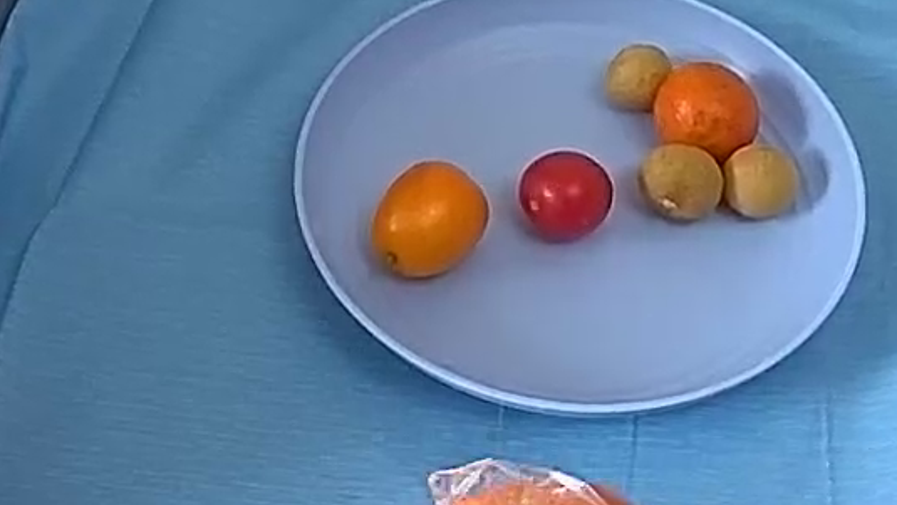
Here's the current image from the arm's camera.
**If the arm slides the tangerine at (706, 109) to the right in the image, does that move it toward or away from the cherry tomato at (564, 193)?**
Away from

**For a viewer looking at a mirror reflection of this photo, which item sits on the left-hand side, the tangerine at (706, 109) or the cherry tomato at (564, 193)?**
The tangerine

**Relative to the pale blue plate at (589, 341), is steering to the right a move toward or away from it?**
Toward

**Would it be wrong to say the part of the pale blue plate at (589, 341) is in the right half of the picture?**
No

